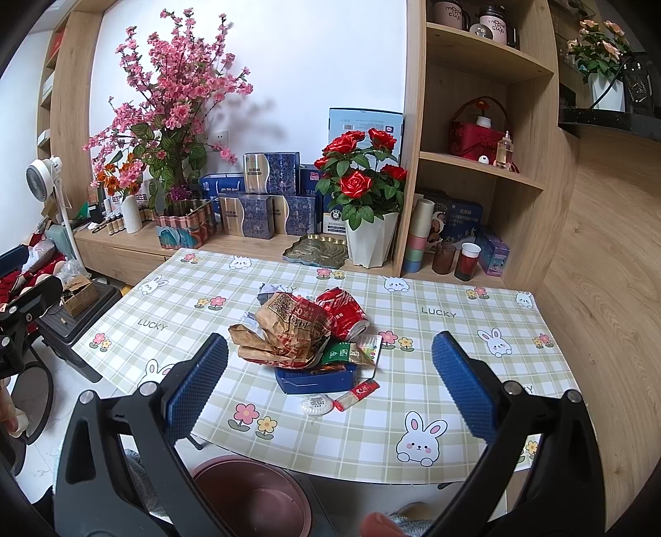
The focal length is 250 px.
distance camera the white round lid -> around 35.5 centimeters
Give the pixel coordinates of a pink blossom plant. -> (173,103)
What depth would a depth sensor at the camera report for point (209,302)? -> around 58.1 centimeters
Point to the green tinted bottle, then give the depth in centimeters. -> no green tinted bottle in view
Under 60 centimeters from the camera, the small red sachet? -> yes
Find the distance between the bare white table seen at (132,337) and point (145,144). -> bare white table not visible
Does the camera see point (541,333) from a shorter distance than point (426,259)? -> yes
